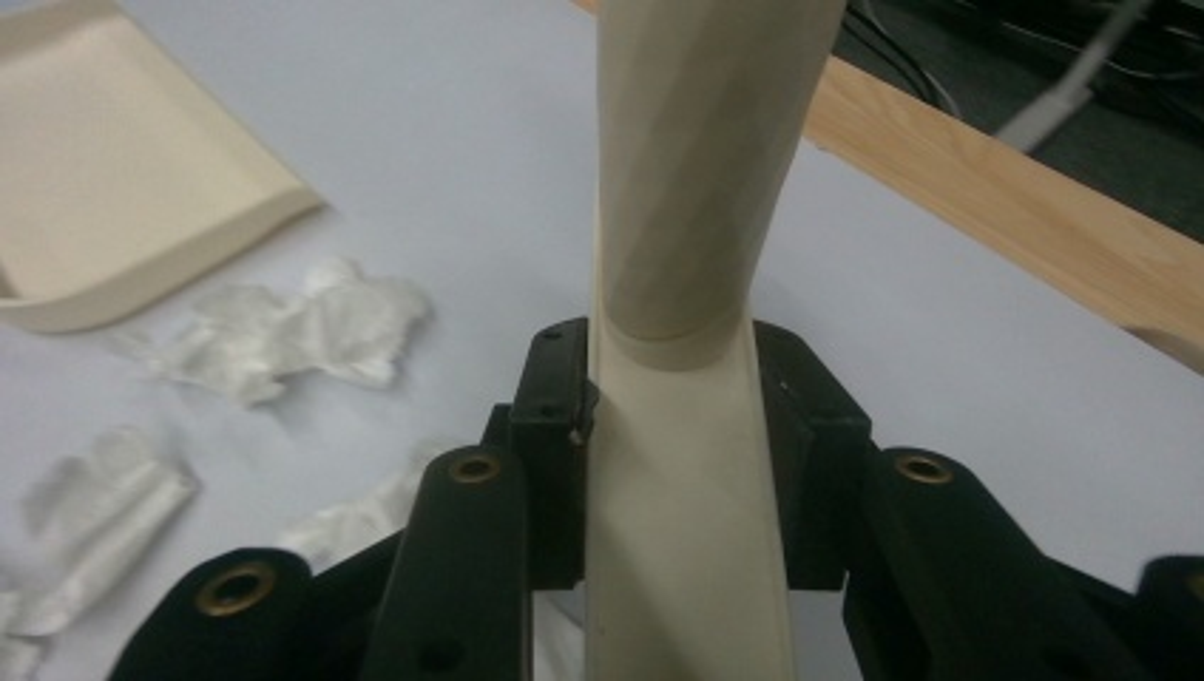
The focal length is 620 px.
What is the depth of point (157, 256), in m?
0.19
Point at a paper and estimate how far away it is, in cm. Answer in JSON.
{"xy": [262, 336], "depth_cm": 17.2}
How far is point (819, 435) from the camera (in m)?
0.08
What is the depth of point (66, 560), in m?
0.15
